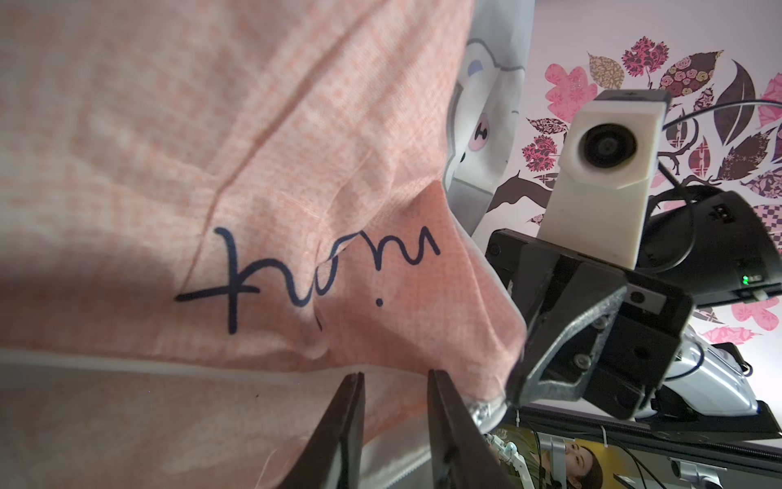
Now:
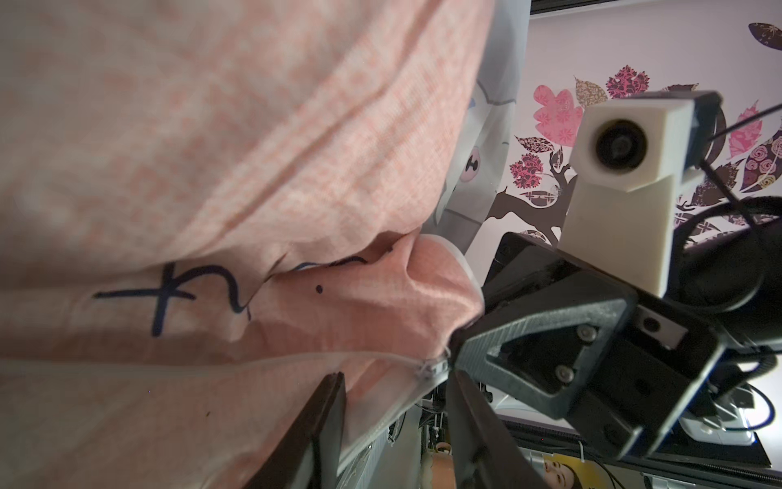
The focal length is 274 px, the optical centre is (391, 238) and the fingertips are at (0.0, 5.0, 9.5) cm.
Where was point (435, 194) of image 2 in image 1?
[439, 143]
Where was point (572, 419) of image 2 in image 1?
[589, 395]
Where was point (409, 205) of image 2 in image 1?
[414, 149]
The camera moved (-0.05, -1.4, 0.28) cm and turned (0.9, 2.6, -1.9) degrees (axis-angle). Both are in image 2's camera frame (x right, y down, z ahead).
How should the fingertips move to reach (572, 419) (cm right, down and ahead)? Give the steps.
Same point in image 1: (589, 395)
Lens distortion: small, but non-square pixels can throw off triangulation
Estimated depth: about 13.0 cm
Right of the camera: about 8.6 cm
Down from the camera: about 8.0 cm
Offset = (right, down, depth) - fingertips = (8.6, 8.0, 13.0) - (0.0, 5.0, 9.5) = (8.6, 3.0, 3.5) cm
Would closing now pinch that exact spot? no
